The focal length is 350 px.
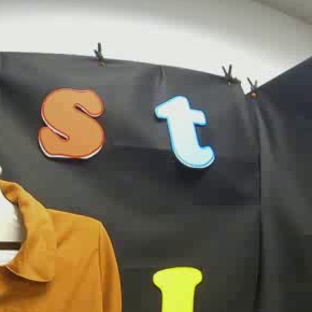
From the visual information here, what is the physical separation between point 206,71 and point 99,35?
0.479 meters

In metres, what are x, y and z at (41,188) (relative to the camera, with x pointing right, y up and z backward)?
(-0.317, -0.104, -0.936)

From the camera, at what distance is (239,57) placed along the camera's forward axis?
1728 millimetres

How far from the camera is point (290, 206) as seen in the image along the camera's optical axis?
1.223m

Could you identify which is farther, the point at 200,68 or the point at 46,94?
the point at 200,68

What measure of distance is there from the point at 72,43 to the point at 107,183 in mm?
676

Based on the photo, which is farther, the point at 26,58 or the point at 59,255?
the point at 26,58

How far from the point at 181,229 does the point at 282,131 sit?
632 mm

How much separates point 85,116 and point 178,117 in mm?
334

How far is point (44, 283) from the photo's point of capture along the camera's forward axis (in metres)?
0.447

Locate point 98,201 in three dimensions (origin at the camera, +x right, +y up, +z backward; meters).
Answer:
(-0.166, -0.151, -1.005)

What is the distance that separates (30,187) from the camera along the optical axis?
0.921 metres

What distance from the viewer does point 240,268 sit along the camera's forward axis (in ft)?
3.791

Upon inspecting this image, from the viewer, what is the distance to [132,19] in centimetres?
153.4

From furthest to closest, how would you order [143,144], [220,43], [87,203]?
[220,43], [143,144], [87,203]

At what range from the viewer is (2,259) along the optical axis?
17.22 inches

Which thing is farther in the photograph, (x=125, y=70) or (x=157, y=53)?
(x=157, y=53)

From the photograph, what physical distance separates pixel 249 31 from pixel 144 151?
131.0 cm

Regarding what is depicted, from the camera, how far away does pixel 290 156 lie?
129.4 centimetres

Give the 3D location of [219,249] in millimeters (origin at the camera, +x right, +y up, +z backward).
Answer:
(232, -332, -1141)

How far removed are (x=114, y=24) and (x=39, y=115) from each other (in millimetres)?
722

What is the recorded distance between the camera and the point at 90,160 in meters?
1.036

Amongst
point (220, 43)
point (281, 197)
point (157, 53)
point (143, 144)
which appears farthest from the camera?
point (220, 43)
